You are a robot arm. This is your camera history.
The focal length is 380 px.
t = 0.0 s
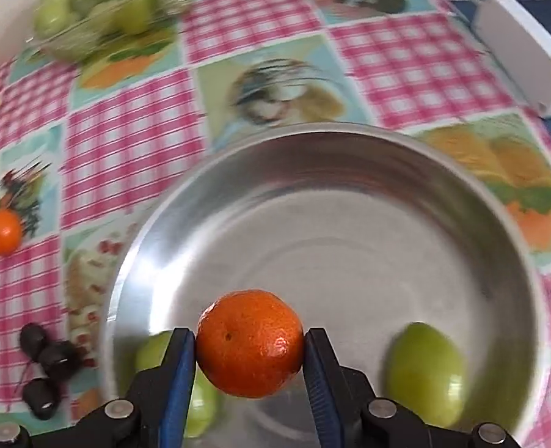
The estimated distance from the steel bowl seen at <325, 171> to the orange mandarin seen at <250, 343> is 0.138 meters.
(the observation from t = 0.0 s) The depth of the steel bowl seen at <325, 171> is 0.223 meters.
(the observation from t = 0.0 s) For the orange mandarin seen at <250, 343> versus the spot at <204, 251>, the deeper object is the spot at <204, 251>.
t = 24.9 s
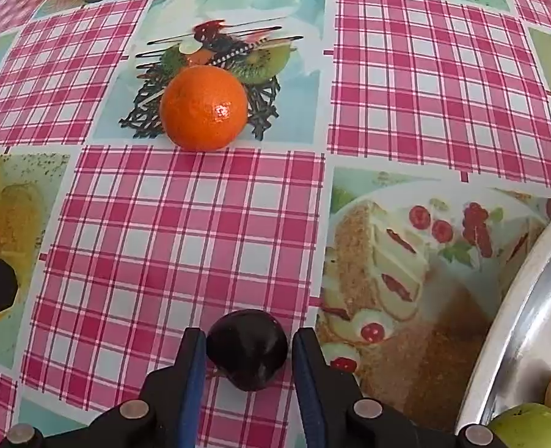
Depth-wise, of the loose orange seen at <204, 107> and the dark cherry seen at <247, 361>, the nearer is the dark cherry.
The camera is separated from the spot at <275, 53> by 0.181 meters.
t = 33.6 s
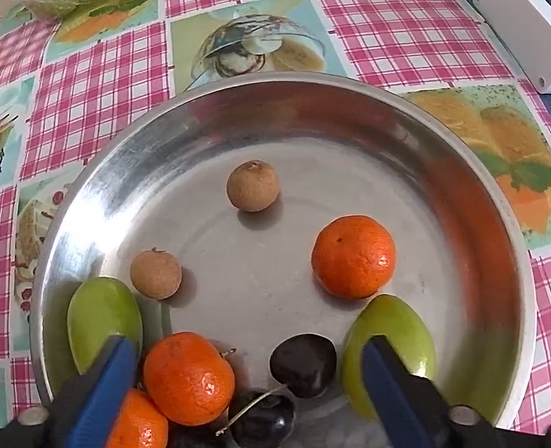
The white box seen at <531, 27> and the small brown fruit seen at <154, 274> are 0.298 meters apart.
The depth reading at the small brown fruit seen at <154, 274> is 0.165 meters.
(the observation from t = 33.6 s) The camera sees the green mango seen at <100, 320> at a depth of 0.147 meters.
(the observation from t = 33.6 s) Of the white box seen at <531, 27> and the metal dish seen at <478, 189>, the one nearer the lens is the metal dish.
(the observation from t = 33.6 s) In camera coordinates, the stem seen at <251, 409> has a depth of 0.137 meters.
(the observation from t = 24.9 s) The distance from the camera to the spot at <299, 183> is 0.153 meters.
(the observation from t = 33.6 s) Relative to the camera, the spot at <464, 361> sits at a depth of 0.149 meters.
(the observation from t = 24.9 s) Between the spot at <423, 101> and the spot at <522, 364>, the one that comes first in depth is the spot at <522, 364>.
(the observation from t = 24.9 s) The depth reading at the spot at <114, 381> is 0.131 meters.
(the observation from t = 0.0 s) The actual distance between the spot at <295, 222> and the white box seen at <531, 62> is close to 0.229 meters.
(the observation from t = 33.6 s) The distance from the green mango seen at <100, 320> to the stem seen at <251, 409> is 0.075 meters.
